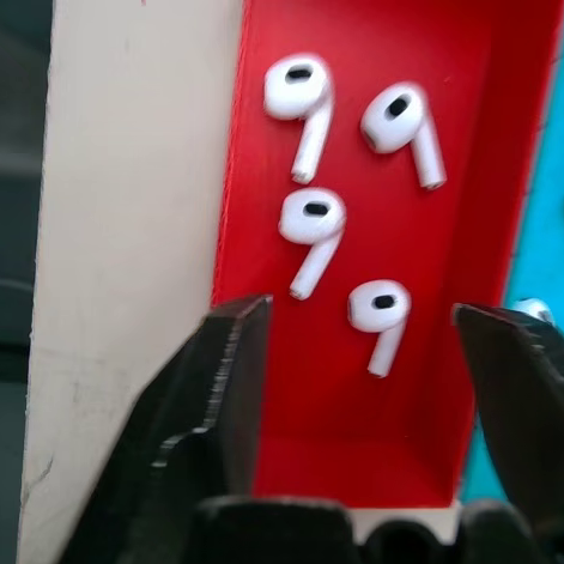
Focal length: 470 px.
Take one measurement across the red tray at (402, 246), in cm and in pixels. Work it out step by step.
True size ≈ 8.0 cm
Edges: (221, 225), (509, 259)
Size in pixels = √((509 - 221)² + (259 - 225)²) = 290 px
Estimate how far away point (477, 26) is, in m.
0.14
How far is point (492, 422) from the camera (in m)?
0.08
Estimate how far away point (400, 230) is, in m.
0.15
